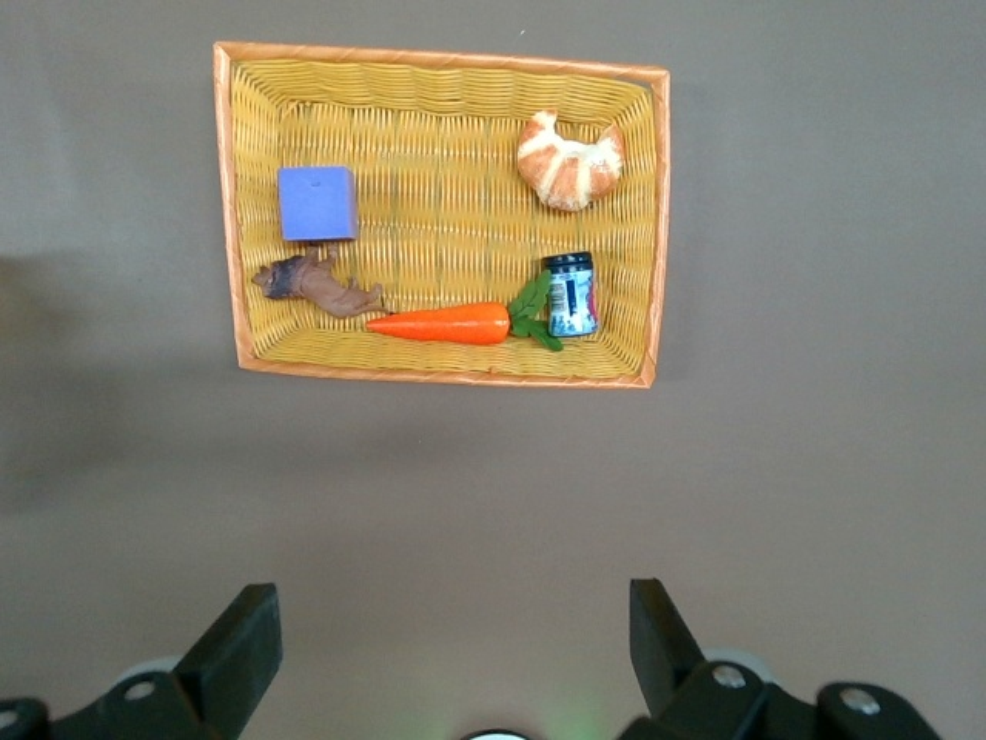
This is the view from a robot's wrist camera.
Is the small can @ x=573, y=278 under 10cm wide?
yes
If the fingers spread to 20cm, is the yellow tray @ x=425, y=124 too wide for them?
yes
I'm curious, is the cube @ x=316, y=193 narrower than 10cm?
yes
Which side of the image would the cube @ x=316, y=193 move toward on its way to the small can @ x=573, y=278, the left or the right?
right
